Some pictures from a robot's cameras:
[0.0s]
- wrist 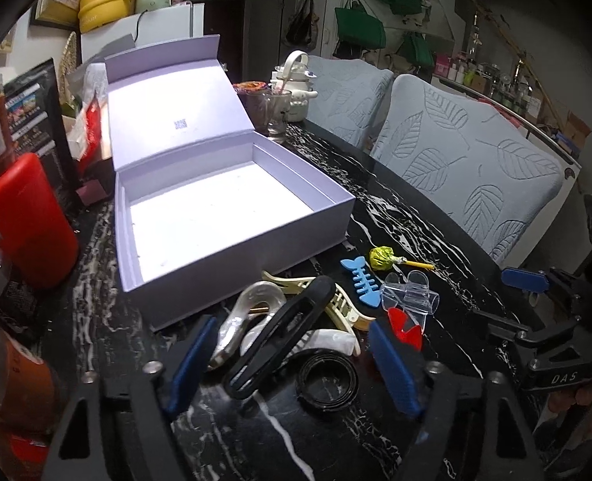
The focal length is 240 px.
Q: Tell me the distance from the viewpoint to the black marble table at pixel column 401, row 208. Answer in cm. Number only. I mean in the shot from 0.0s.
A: 33.0
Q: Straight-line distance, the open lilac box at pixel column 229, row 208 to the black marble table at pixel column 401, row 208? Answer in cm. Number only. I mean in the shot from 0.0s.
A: 24.3
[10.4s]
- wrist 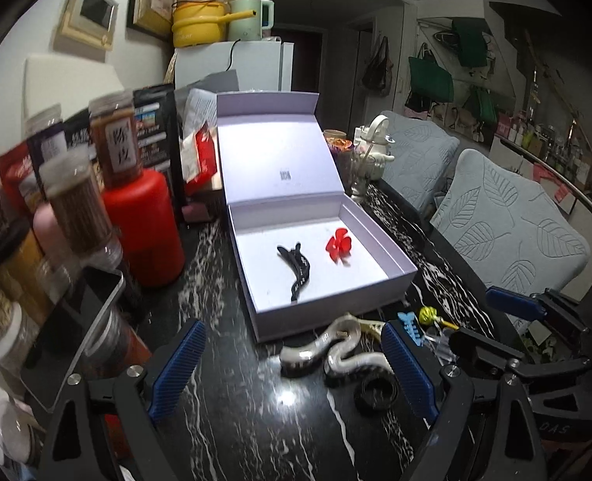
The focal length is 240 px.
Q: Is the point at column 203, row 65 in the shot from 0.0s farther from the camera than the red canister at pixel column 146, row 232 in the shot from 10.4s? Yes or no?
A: Yes.
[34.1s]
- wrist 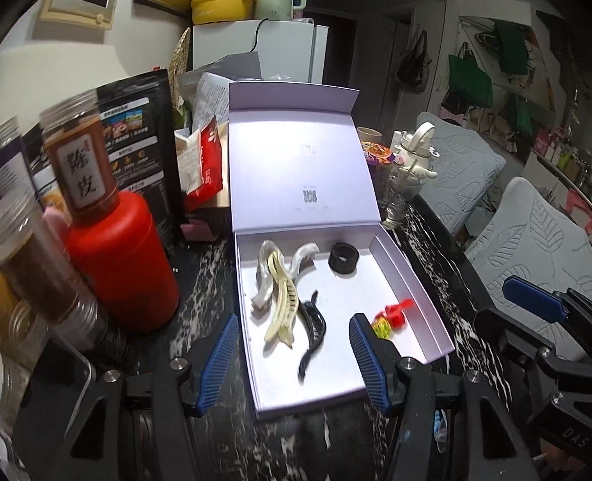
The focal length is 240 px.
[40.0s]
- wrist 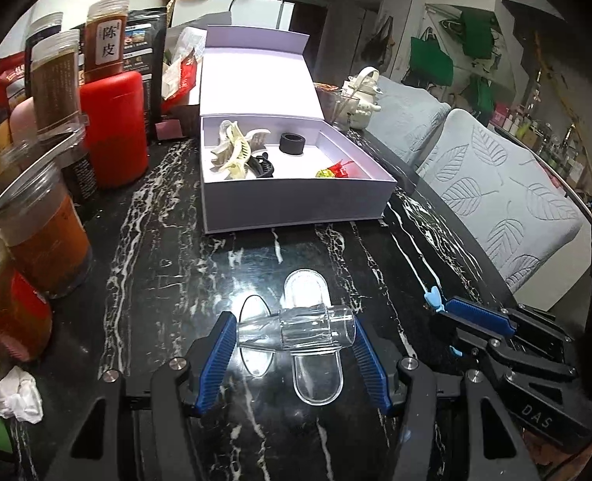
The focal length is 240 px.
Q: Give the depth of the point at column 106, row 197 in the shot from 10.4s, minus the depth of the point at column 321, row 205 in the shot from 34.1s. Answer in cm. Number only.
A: -12.7
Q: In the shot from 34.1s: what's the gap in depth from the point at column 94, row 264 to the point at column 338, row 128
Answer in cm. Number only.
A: 22.9
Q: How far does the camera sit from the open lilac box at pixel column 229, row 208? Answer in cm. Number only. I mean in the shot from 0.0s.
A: 29.0
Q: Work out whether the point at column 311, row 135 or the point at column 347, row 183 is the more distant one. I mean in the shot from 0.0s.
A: point at column 311, row 135
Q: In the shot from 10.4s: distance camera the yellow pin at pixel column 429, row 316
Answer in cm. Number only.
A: 27.2
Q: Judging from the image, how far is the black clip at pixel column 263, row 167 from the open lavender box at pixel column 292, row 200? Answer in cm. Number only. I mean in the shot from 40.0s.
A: 9.9
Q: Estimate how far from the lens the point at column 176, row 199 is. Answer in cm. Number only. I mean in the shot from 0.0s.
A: 29.5
